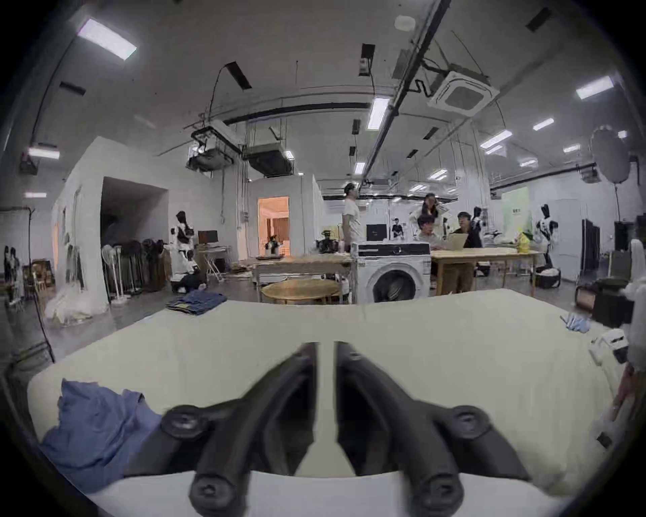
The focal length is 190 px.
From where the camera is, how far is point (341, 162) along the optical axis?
322.33 inches

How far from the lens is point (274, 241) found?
11.777 feet

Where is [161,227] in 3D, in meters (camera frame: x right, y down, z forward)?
(-4.039, -0.802, 3.633)

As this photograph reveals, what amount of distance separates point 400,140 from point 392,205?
3004 mm

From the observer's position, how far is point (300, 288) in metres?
1.808

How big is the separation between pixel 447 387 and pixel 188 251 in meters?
3.995

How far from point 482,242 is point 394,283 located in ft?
11.188

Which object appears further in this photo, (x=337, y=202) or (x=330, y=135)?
(x=337, y=202)

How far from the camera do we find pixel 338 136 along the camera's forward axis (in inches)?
273.88

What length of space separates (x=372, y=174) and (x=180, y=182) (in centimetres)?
782.2

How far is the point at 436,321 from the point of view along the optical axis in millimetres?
630

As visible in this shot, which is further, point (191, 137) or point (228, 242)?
point (228, 242)

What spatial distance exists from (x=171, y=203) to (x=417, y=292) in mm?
5370

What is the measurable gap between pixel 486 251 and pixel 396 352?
188.1cm

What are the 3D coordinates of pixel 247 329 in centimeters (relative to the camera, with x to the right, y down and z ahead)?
(-27.7, 26.0, 64.1)

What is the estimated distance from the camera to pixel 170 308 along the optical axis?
0.741 meters

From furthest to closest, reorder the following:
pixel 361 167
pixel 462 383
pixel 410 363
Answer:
1. pixel 361 167
2. pixel 410 363
3. pixel 462 383

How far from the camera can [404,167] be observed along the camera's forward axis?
812.6cm

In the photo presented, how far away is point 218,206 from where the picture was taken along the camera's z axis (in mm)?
5547

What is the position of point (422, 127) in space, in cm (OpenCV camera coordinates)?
(387.4, -514.3, 565.3)

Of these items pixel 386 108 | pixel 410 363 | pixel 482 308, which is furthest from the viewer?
pixel 386 108

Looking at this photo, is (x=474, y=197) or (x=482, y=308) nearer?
(x=482, y=308)

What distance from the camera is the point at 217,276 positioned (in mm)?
4101
